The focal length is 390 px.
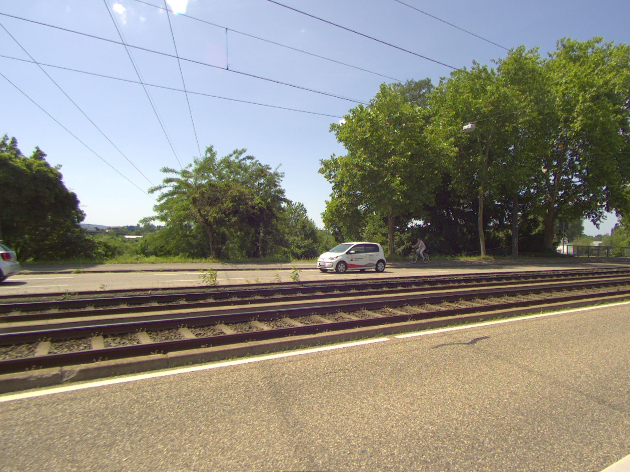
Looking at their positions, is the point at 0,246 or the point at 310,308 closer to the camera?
the point at 310,308

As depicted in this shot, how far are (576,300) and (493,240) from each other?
129ft

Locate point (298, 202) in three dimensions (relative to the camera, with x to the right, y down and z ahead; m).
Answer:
(-2.81, -5.50, 65.99)

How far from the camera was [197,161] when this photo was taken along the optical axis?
35393 millimetres

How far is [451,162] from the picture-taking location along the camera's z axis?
3154 centimetres

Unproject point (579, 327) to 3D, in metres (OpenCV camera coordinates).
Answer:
(4.37, 1.45, 6.52)

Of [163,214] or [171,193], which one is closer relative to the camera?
[163,214]

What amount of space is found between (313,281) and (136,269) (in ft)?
30.1

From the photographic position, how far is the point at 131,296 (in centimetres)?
912

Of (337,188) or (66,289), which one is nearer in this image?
(66,289)

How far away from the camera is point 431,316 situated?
6.55 m

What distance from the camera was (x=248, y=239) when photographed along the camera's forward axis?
3818cm

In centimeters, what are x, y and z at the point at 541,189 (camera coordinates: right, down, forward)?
(2150, -424, 3737)

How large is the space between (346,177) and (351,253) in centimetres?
823

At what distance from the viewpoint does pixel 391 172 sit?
87.0 ft

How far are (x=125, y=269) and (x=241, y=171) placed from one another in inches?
1041

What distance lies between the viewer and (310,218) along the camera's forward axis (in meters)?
63.9

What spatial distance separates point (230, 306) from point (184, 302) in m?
1.22

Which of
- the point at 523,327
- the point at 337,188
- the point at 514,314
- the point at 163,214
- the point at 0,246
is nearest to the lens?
the point at 523,327

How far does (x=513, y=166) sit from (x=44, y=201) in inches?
1251

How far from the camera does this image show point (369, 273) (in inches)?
627

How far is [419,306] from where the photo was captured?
9.00m

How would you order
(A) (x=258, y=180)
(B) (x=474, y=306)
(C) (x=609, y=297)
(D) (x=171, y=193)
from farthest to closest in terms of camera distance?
(A) (x=258, y=180) → (D) (x=171, y=193) → (C) (x=609, y=297) → (B) (x=474, y=306)
